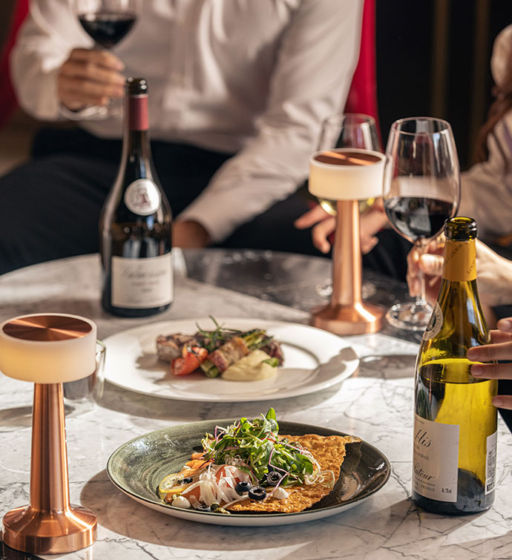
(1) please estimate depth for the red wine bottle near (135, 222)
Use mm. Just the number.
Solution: 1737
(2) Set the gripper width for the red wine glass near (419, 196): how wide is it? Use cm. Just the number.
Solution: 8.9
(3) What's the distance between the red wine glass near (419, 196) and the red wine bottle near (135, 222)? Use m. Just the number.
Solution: 0.383
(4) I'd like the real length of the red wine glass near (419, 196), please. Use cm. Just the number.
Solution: 25.1
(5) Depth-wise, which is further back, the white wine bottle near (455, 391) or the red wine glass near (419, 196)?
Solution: red wine glass
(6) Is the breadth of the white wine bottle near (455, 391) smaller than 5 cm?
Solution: Nope.
